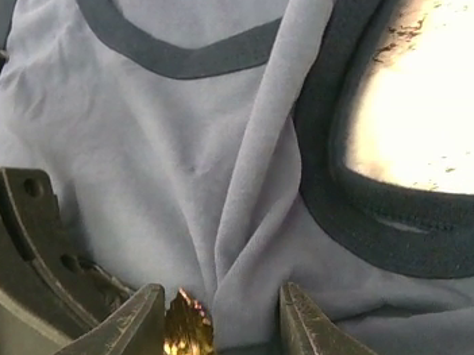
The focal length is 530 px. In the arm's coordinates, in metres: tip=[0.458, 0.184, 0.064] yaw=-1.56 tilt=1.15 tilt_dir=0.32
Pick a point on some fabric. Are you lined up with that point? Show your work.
Fabric: at (187, 42)
Going straight down, the gripper lands at: (238, 299)
Gap right in the image ≈ -0.044 m
Gap up in the image ≈ 0.109 m
Image right, in the arm's axes = (cos(yaw), sin(yaw)) = (cos(-1.56), sin(-1.56)) = (0.011, -1.000)
Image up, in the arm's axes = (-sin(yaw), cos(yaw)) = (1.000, 0.011)
Move = gap right × image right + gap up × image up = -0.044 × (0.011, -1.000) + 0.109 × (1.000, 0.011) = (0.109, 0.045) m
Goal = tip + move = (0.458, 0.184) + (0.109, 0.045) = (0.567, 0.229) m
Length of the move = √(0.109² + 0.045²) = 0.118 m
Lined up (within 0.02 m)? 0.118 ≥ 0.02, so no
